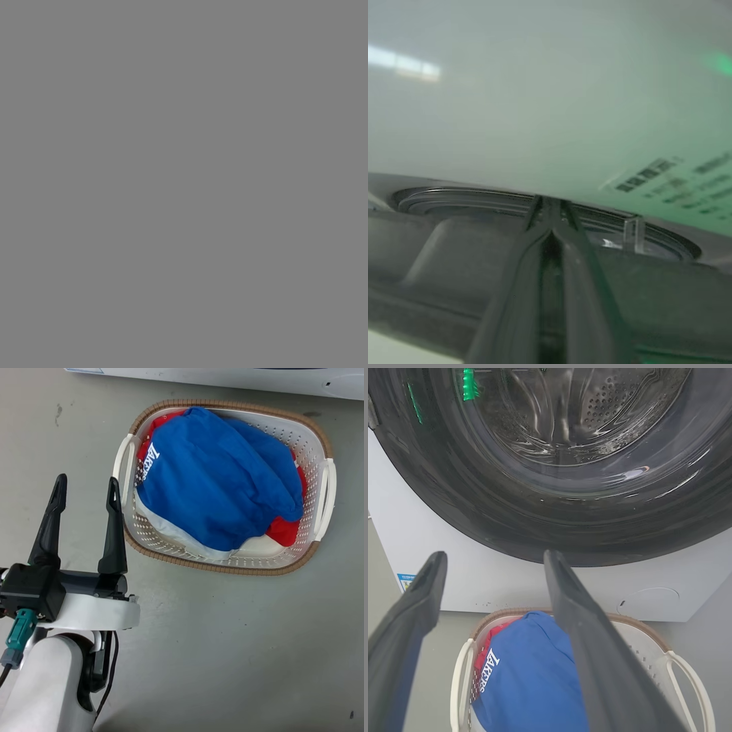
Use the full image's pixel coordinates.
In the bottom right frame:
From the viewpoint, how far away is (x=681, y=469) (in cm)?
33.0

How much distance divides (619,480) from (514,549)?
0.17 m

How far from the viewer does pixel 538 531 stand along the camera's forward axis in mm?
344

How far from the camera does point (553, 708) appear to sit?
34.0 cm

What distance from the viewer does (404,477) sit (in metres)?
0.27

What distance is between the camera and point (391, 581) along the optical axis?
589mm

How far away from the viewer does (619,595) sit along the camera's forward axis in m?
0.51

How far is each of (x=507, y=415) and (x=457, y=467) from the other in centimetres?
9.5

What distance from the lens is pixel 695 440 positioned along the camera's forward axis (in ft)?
1.08

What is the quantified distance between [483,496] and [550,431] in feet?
0.41

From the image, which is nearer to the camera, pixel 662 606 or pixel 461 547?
pixel 461 547

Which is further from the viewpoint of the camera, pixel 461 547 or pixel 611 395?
pixel 461 547

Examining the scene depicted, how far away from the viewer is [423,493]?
0.947 ft

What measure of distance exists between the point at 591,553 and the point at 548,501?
96 mm

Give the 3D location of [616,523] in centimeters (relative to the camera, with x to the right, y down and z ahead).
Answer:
(8.5, -3.4, 34.4)

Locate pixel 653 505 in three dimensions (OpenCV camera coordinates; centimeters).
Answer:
(12.8, -5.7, 33.9)

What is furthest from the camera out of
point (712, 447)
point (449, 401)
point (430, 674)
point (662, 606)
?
point (662, 606)

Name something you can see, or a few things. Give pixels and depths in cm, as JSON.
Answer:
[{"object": "round cap", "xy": [651, 601], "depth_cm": 53.2}, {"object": "washing machine door", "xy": [490, 515], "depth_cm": 32.2}]
